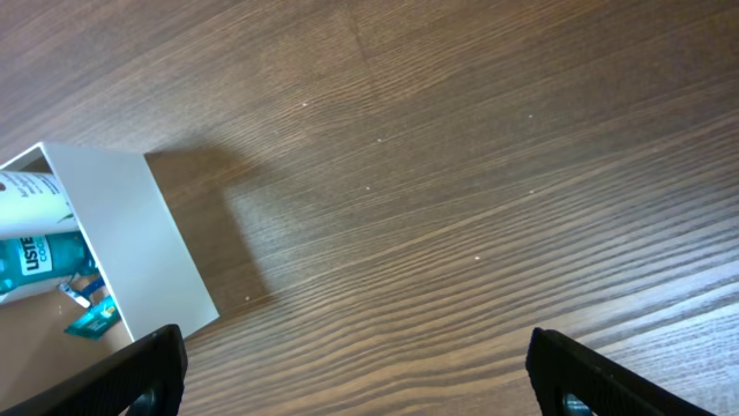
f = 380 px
In a straight line, how far is the bottle at pixel column 52, row 255 from the fingertips? Roughly is fine. Answer: 35 cm
